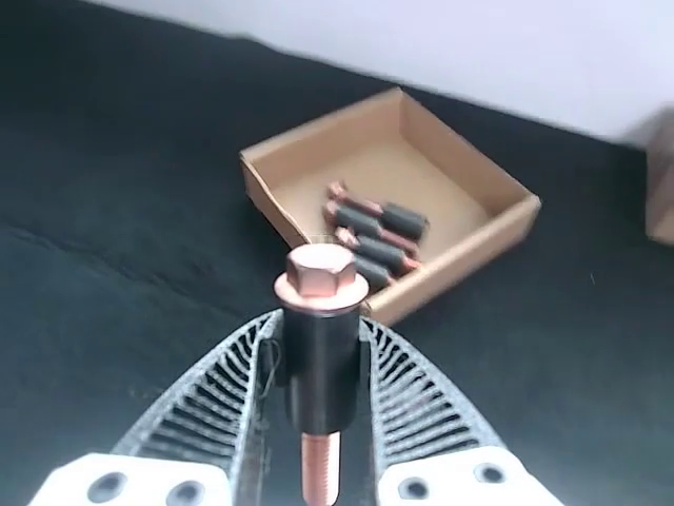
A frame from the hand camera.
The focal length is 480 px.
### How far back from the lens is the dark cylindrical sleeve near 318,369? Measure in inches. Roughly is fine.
5

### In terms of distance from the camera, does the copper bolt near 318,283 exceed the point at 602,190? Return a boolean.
false

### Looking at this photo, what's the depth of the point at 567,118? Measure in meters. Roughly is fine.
0.48

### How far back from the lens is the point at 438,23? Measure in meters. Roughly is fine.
0.47

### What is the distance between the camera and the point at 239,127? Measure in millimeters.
488

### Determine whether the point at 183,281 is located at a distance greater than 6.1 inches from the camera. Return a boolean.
true

